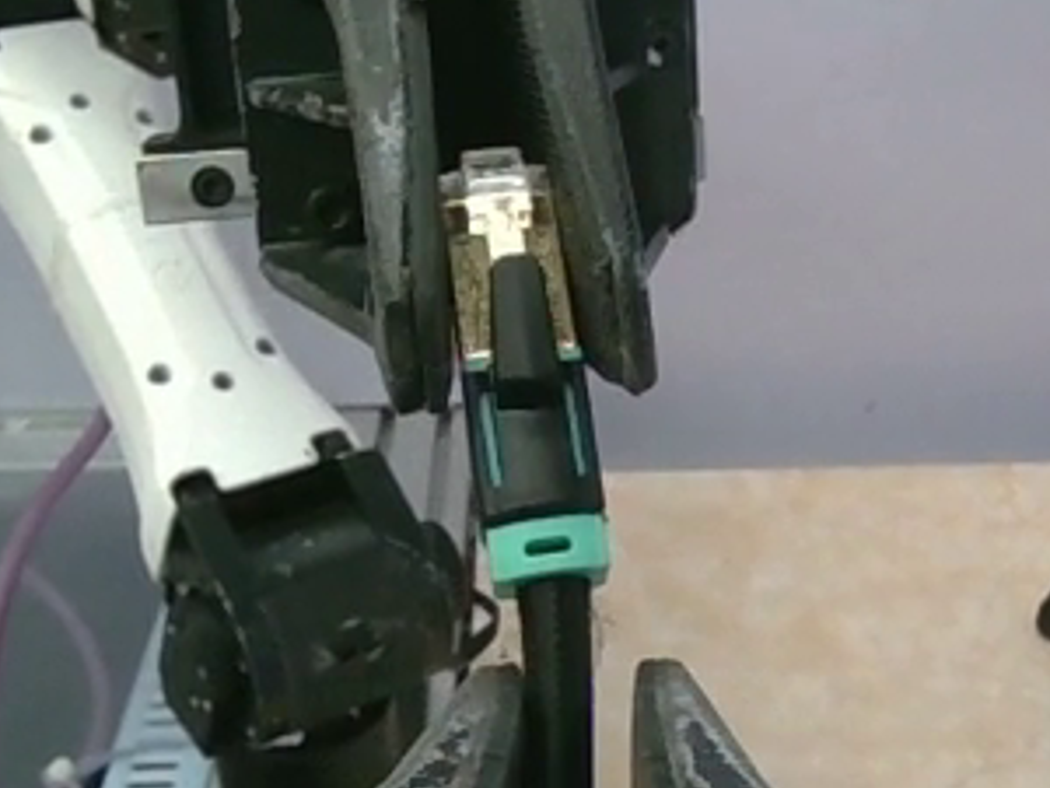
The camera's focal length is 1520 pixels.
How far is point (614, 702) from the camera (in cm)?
60.8
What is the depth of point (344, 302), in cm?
18.5
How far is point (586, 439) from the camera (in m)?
0.139
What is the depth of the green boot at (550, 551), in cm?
13.7
